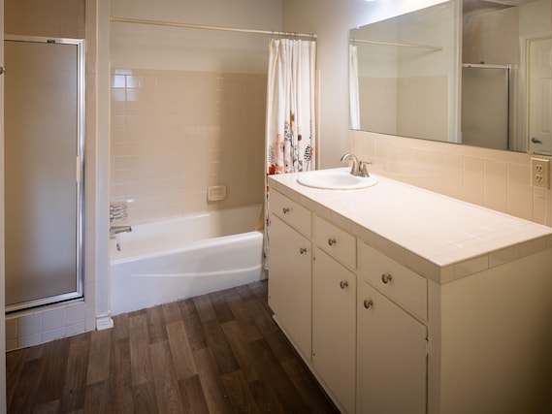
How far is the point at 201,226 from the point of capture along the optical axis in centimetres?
333

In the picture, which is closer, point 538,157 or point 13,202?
point 538,157

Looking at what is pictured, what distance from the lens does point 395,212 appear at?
4.96 feet

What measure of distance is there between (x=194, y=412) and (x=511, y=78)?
1.91 metres

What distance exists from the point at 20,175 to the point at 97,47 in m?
0.83

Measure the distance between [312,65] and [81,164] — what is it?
67.9 inches

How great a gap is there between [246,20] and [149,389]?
9.78ft

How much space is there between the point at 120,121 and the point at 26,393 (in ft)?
6.49

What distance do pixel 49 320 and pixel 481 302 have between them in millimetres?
2175

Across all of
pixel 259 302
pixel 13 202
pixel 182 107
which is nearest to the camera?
pixel 13 202

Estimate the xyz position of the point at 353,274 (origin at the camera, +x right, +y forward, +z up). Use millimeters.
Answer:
(298, 1433, -262)

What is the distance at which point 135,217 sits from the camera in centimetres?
307

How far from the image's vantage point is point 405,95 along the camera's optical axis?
203 centimetres

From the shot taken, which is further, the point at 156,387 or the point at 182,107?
the point at 182,107

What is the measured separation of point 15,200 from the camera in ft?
6.59

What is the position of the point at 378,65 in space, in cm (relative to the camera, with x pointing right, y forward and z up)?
(61, 221, 84)

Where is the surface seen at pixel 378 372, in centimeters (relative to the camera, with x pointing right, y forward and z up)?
(36, 132, -59)

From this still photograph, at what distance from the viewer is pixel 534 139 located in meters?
1.39

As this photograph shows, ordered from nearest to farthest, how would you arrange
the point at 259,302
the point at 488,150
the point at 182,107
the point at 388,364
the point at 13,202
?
the point at 388,364, the point at 488,150, the point at 13,202, the point at 259,302, the point at 182,107

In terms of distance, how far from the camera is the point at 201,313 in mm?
2425

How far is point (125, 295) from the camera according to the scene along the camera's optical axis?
238cm

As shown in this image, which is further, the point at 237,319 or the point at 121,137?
the point at 121,137

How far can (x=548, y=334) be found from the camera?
134 cm
